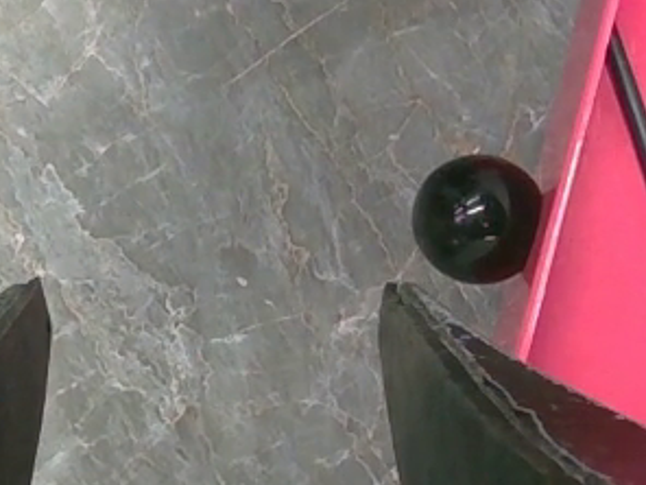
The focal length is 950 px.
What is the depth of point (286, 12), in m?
0.335
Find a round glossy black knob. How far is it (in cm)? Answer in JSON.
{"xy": [481, 197], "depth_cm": 21.4}
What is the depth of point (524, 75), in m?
0.342
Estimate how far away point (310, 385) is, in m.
0.327
